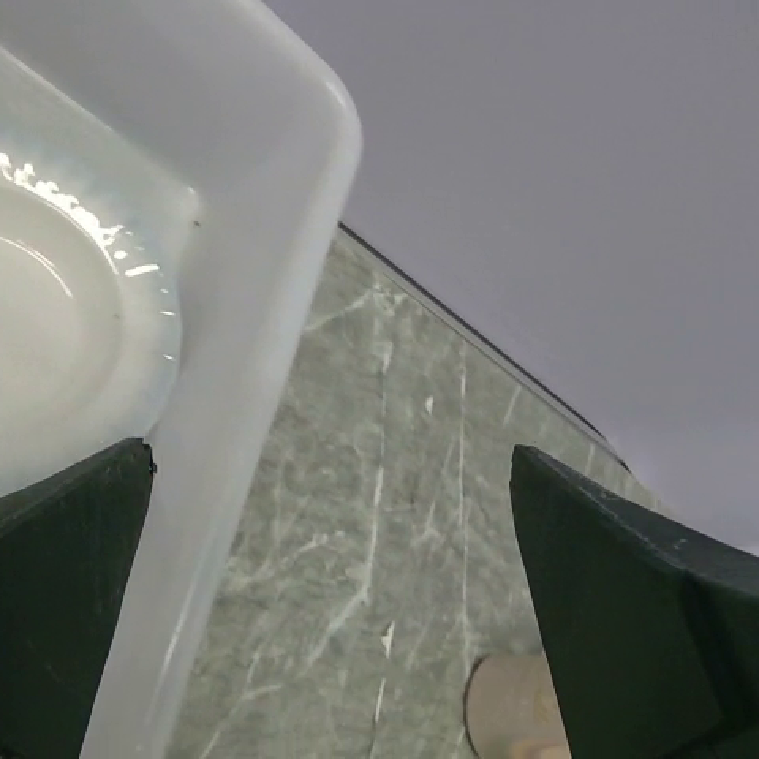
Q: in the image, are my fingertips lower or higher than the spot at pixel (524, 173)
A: In the image, the fingertips appear lower than the spot at pixel (524, 173).
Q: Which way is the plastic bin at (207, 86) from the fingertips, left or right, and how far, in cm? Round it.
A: 8 cm left, approximately.
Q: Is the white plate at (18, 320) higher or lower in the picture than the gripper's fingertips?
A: The white plate at (18, 320) is higher in the picture.
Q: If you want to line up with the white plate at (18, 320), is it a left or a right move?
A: Easy: left.
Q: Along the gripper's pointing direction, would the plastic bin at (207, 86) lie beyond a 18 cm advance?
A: yes
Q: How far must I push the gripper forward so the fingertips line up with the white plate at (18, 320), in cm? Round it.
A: 15 cm more.
